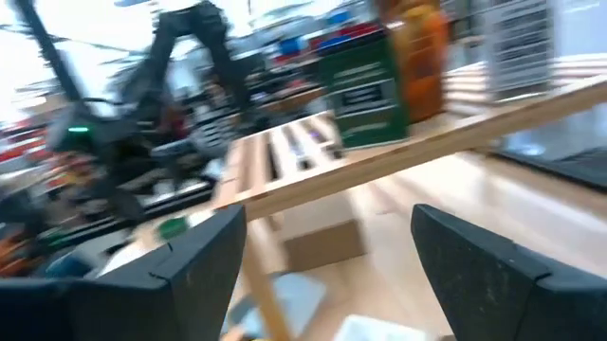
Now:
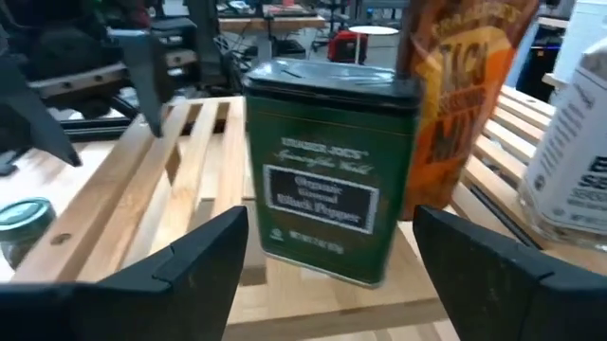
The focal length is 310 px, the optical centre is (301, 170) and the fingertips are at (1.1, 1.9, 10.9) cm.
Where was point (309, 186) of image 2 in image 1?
[356, 94]
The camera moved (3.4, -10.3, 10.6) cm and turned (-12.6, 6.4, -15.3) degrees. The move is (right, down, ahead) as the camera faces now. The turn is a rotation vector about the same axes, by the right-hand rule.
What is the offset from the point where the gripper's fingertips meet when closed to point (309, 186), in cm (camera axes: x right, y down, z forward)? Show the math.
Same point in image 1: (356, 94)
Lens distortion: small
Without the rotation = (356, 94) rotated by (12.6, -6.4, 15.3) degrees = (352, 33)
Shift in y = 33 - 186 = -153 px
Pixels from centre = 33 - 170 = -137 px
Depth = (focal length · move down - pixels from centre · move ahead) / shift = (310 · (-10.3) - (-137) · 10.6) / (-153) = (-3193 - (-1452.2)) / (-153) = -1740.8 / (-153) = 11.4 cm
Right of the camera = (x - centre x) · depth / focal length = (309 - 301) · 11.4 / 310 = 0.3 cm
Down from the camera = (y - centre y) · depth / focal length = (186 - 170) · 11.4 / 310 = 0.6 cm
Offset = (right, down, depth) - fingertips = (0.3, 0.6, 11.4) - (1.1, 1.9, 10.9) = (-0.8, -1.3, 0.5) cm
Would the fingertips close on that exact spot? maybe
